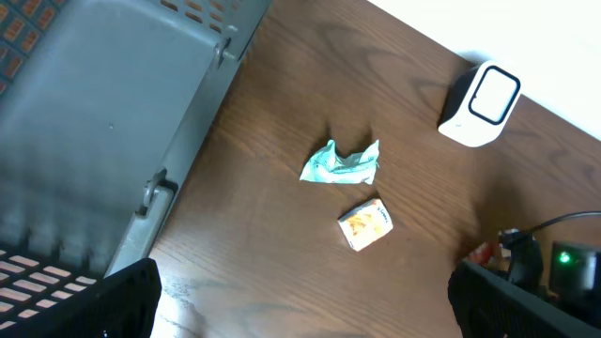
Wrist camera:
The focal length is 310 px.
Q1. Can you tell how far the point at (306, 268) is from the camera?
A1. 48 centimeters

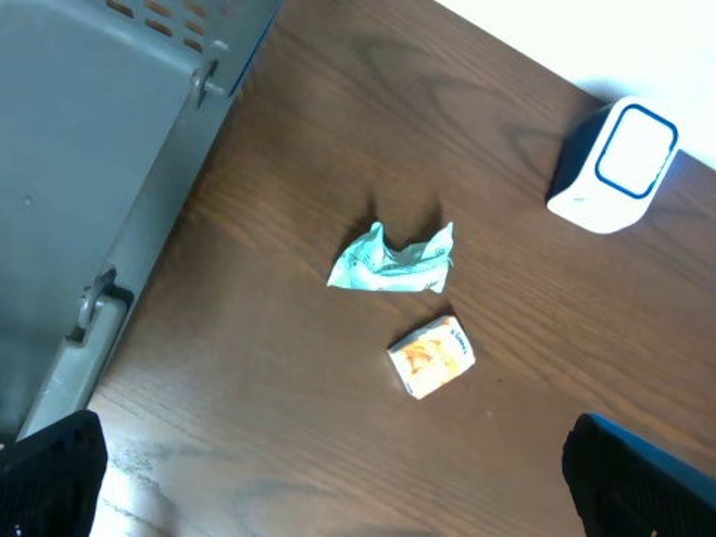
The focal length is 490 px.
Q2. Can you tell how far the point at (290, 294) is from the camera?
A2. 48 centimeters

